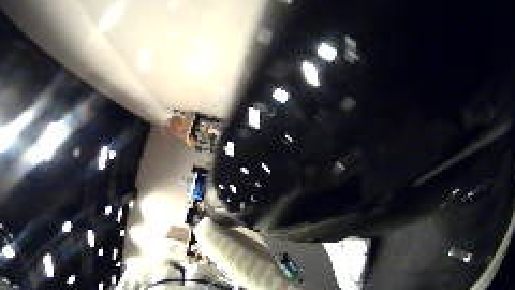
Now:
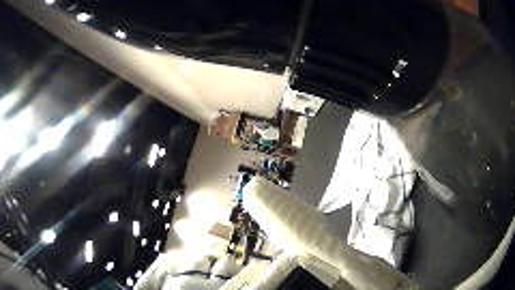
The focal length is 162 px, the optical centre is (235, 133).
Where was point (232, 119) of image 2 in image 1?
[187, 120]
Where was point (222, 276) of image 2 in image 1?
[196, 279]
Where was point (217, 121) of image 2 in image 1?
[171, 122]
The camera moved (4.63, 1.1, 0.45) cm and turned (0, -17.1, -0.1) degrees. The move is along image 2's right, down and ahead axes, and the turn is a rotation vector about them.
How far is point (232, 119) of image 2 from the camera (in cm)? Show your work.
Match in image 1: (187, 120)
Lens distortion: small
Without the rotation = (187, 120) rotated by (0, 17.1, 0.1) degrees = (237, 120)
Shift in x = 237 - 232 = 5 px, too small to triangulate
Estimated depth ≈ 265.9 cm
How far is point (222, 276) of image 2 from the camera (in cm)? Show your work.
Match in image 1: (196, 279)
Lens distortion: too large to triangulate
Estimated depth ≈ 43.4 cm
